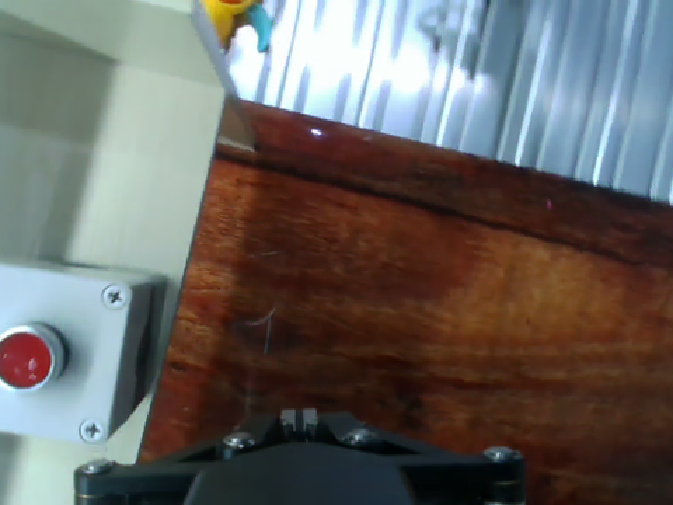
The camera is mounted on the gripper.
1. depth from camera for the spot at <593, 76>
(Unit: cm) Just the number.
63.4
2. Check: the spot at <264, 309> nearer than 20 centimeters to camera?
No.
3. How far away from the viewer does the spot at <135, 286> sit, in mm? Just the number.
278
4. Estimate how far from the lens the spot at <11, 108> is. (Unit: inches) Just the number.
13.5
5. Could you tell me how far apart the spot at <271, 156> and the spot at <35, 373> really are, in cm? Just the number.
38.5
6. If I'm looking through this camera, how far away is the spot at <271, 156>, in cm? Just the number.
60.8
